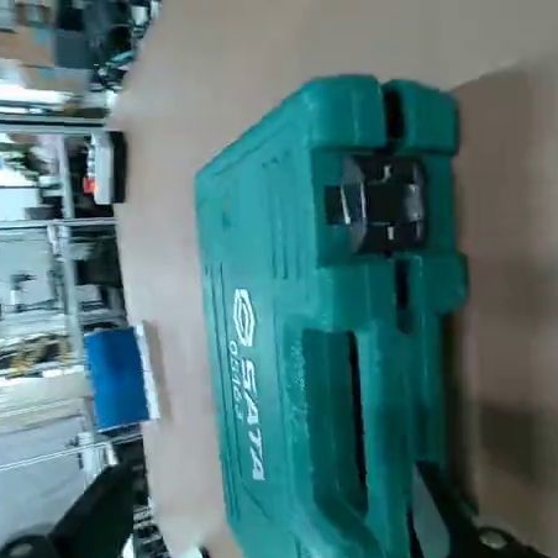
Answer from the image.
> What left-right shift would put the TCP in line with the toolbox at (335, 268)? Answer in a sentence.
My estimate is 2.3 cm right.
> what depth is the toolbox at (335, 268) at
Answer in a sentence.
It's roughly 22.6 cm from the lens.
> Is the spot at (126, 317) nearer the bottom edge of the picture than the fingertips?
No.
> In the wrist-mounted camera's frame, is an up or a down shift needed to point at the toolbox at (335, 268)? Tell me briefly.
In the picture, up.
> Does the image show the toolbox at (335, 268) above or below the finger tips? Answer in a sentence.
In the image, the toolbox at (335, 268) is above the finger tips.
